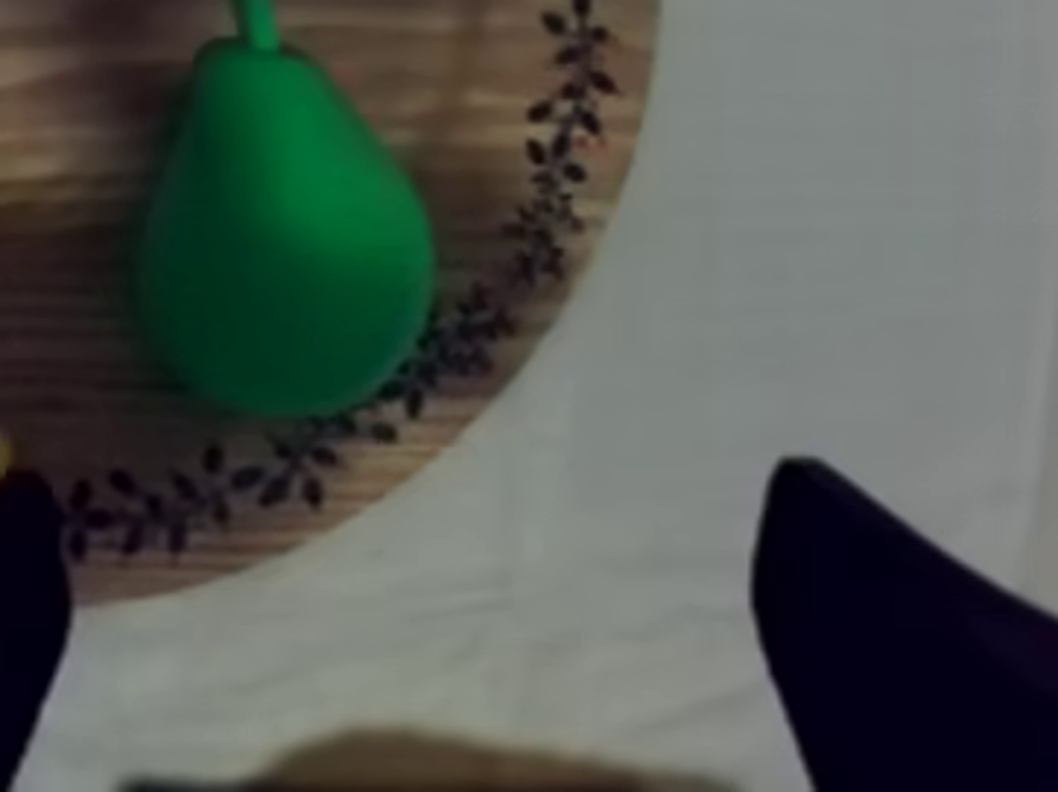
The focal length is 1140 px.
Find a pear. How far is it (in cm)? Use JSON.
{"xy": [287, 244], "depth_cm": 21.0}
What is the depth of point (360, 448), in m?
0.269
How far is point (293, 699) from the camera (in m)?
0.286
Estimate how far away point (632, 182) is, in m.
0.303
